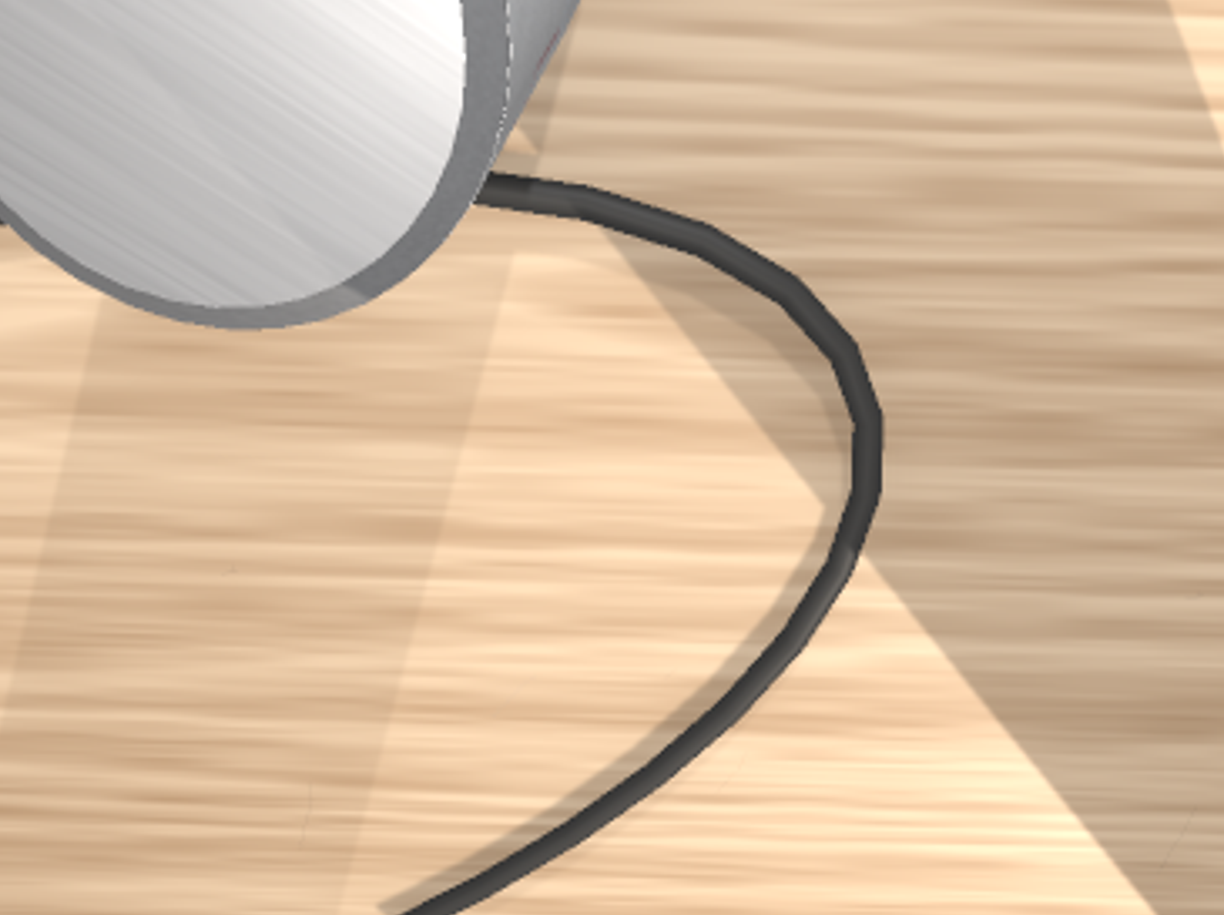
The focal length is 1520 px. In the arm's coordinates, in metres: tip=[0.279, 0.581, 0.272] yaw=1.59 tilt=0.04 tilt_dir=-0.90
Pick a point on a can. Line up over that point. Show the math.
Can: at (229, 72)
Where the gripper would land: (716, 146)
Gap right in the picture ≈ -0.050 m
Gap up in the picture ≈ 0.035 m
Picture right, in the arm's axes = (cos(yaw), sin(yaw)) = (cos(1.59), sin(1.59)) = (-0.019, 1.000)
Picture up, in the arm's axes = (-sin(yaw), cos(yaw)) = (-1.000, -0.019)
Move = gap right × picture right + gap up × picture up = -0.050 × (-0.019, 1.000) + 0.035 × (-1.000, -0.019) = (-0.034, -0.051) m
Target = tip + move = (0.279, 0.581) + (-0.034, -0.051) = (0.245, 0.530) m
Distance to move = √((-0.034)² + (-0.051)²) = 0.061 m
Already lined up (within 0.02 m)? 0.061 ≥ 0.02, so no
